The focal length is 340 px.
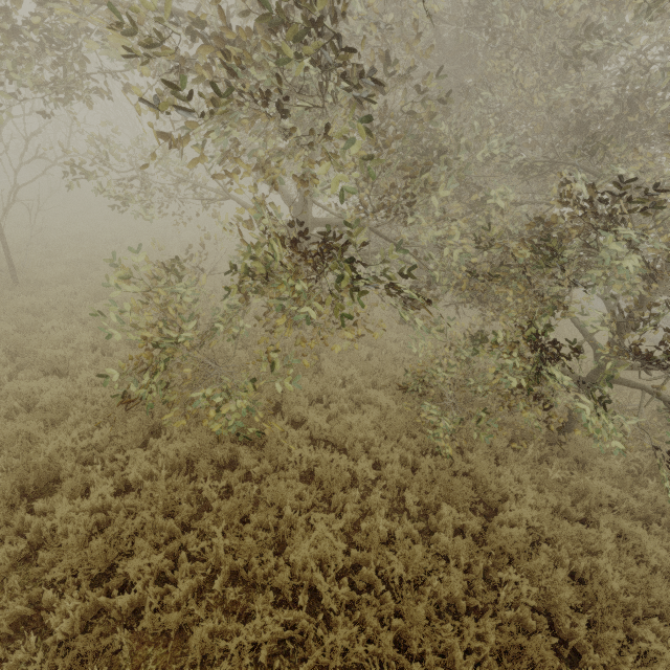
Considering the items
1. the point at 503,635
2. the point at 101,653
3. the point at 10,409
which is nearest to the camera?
the point at 101,653

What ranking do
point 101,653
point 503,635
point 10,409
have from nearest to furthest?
point 101,653 < point 503,635 < point 10,409

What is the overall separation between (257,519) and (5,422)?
16.8 feet

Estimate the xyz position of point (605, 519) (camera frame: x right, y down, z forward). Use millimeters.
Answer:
(4661, 3182, 5770)

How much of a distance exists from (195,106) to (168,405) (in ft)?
28.8

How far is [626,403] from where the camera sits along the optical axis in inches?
355

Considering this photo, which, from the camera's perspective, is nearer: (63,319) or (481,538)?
(481,538)

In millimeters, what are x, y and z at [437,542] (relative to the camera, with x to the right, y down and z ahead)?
(1688, 3436, 5539)

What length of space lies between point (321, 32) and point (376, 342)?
8.14 m

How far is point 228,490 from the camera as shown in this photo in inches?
231

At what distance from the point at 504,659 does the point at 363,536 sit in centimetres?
215

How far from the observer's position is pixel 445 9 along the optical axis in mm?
6902

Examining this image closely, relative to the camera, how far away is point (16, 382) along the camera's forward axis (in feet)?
22.5

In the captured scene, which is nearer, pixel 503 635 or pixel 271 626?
pixel 271 626

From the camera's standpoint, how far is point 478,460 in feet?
20.9

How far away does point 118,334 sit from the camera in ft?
13.9

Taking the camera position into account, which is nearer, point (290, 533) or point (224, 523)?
point (224, 523)

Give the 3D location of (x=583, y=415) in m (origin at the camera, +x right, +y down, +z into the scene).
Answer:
(2.81, 0.90, 3.79)

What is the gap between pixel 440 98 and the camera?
5.03 metres

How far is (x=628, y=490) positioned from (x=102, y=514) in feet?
30.5

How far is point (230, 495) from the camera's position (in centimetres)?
567

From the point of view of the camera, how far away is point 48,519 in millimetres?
4816

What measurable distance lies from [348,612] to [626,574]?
4365 millimetres
